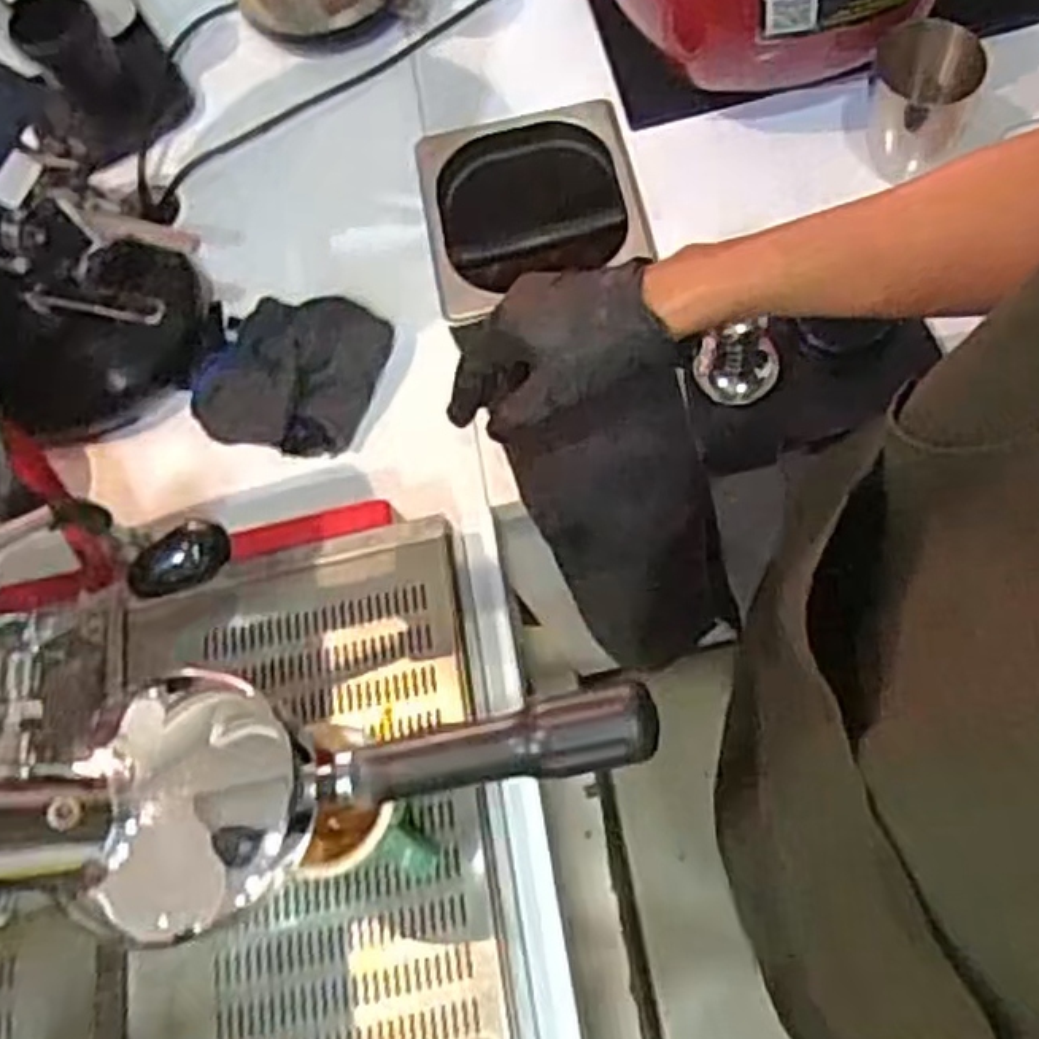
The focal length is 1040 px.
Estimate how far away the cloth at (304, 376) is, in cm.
71.6
